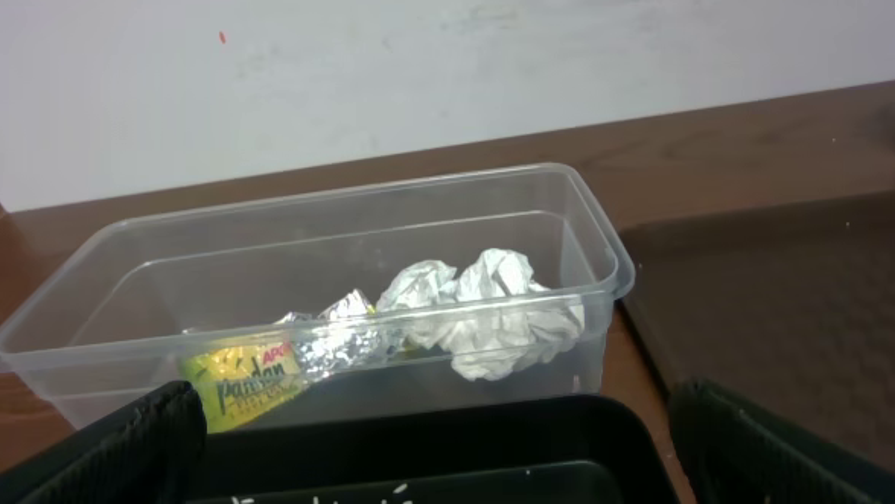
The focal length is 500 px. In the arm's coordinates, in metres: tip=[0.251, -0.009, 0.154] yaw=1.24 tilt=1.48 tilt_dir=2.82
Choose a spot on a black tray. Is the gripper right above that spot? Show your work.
Black tray: pixel (559, 449)
Going straight down, the gripper lands: below the picture
Gap right in the picture: about 0.047 m
Gap up in the picture: about 0.090 m
Picture right, in the arm's axes = (cos(yaw), sin(yaw)) = (cos(1.24), sin(1.24)) = (0.325, 0.946)
Picture up, in the arm's axes = (-sin(yaw), cos(yaw)) = (-0.946, 0.325)
Move = gap right * picture right + gap up * picture up = 0.047 * (0.325, 0.946) + 0.090 * (-0.946, 0.325) = (-0.070, 0.074) m
Target = tip + move = (0.251, -0.009) + (-0.070, 0.074) = (0.181, 0.065) m
Distance to move = sqrt((-0.070)^2 + 0.074^2) = 0.102 m
Lined up (within 0.02 m)? 0.102 >= 0.02, so no
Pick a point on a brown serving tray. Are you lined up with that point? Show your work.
Brown serving tray: pixel (769, 303)
Going straight down, the gripper lands: below the picture
Gap right in the picture: about 0.205 m
Gap up in the picture: about 0.186 m
Picture right, in the arm's axes = (cos(yaw), sin(yaw)) = (cos(1.24), sin(1.24)) = (0.325, 0.946)
Picture up, in the arm's axes = (-sin(yaw), cos(yaw)) = (-0.946, 0.325)
Move = gap right * picture right + gap up * picture up = 0.205 * (0.325, 0.946) + 0.186 * (-0.946, 0.325) = (-0.109, 0.254) m
Target = tip + move = (0.251, -0.009) + (-0.109, 0.254) = (0.142, 0.245) m
Distance to move = sqrt((-0.109)^2 + 0.254^2) = 0.276 m
Lined up (within 0.02 m)? 0.276 >= 0.02, so no
